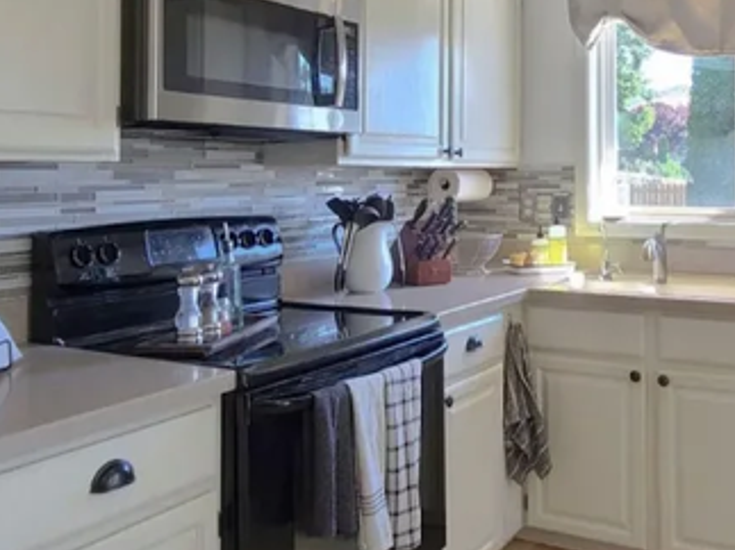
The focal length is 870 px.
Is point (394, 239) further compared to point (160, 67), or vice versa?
point (394, 239)

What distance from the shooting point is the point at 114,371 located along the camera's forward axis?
174cm

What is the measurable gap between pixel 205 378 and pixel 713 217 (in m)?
2.19

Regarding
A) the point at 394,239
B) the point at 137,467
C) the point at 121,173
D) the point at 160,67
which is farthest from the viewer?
the point at 394,239

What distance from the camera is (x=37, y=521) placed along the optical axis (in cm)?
141

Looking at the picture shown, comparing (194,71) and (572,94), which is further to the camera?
(572,94)

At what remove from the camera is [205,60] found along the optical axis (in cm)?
205

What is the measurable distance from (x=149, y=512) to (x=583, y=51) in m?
2.49

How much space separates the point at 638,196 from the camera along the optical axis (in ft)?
10.8

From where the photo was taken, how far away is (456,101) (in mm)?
3012

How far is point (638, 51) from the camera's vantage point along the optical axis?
10.8 feet

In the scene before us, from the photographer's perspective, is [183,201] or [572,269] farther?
[572,269]

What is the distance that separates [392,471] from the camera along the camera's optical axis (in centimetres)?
199

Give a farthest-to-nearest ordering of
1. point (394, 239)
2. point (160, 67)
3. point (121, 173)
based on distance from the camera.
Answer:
point (394, 239) → point (121, 173) → point (160, 67)

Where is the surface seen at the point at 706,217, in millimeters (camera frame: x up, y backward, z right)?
(220, -3117, 1287)

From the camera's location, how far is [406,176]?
3.40 metres

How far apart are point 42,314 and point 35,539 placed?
29.5 inches

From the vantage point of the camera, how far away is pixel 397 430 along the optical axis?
6.59ft

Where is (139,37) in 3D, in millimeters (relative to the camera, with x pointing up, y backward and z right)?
(509, -1922, -468)

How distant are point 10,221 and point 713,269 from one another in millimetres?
2271

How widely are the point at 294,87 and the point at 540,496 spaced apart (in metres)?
1.57

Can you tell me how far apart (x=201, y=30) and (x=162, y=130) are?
14.8 inches

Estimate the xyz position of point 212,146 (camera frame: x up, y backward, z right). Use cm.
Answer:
(37, -256, -42)
